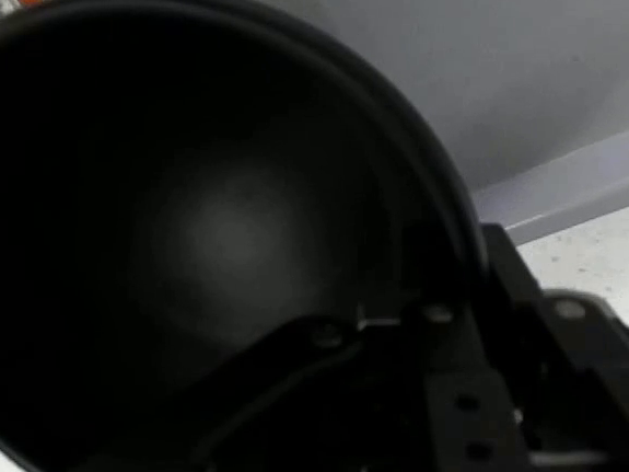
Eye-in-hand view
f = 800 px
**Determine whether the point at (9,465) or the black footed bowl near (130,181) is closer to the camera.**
I'd say the black footed bowl near (130,181).

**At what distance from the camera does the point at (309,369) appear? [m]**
It's 0.117 meters away.

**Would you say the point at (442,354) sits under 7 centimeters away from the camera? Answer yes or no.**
no

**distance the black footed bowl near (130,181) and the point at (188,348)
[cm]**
My estimate is 4.9 centimeters.

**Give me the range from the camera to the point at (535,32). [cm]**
Approximately 26.0 centimeters.

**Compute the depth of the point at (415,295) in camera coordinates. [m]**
Roughly 0.140 meters from the viewpoint.

